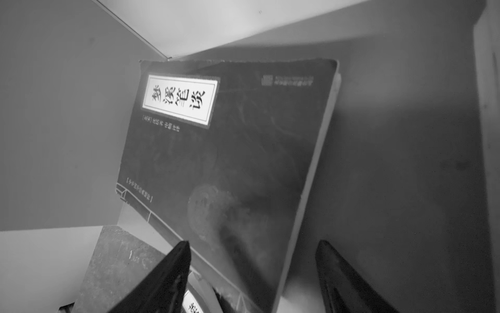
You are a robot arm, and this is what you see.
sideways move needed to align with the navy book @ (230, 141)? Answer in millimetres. Around 12 mm to the left.
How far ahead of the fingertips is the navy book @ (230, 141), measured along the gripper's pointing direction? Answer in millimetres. Approximately 40 mm.
